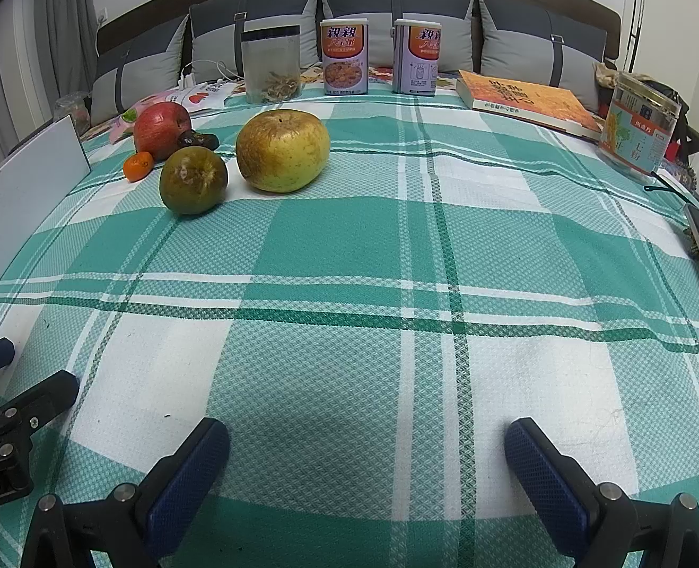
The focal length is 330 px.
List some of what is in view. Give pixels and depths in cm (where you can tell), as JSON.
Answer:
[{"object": "tin", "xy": [639, 124]}, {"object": "book", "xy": [525, 101], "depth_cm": 35.9}, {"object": "clear jar", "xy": [272, 66]}]

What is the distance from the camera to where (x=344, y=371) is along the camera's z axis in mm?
121

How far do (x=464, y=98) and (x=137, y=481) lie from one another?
516 millimetres

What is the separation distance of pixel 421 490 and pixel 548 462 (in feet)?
0.139

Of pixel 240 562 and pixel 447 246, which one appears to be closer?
pixel 240 562

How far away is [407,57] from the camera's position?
14.38 inches

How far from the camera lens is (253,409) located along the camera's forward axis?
0.367 ft

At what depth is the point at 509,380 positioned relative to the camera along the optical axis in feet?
0.374

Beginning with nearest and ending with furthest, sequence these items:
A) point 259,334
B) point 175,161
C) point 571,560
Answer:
point 571,560 → point 259,334 → point 175,161

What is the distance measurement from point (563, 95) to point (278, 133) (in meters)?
0.495

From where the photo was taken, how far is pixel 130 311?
14.9 centimetres

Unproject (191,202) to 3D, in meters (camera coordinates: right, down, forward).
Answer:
(-0.101, -0.055, 0.190)

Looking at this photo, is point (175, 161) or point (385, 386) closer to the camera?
point (385, 386)

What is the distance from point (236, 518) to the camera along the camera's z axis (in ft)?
0.271

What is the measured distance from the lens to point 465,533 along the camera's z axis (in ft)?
0.250

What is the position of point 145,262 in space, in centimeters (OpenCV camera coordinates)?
(-12.8, -1.8, 17.6)

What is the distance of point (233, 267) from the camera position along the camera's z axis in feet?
0.546

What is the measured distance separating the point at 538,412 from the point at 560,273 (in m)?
0.088
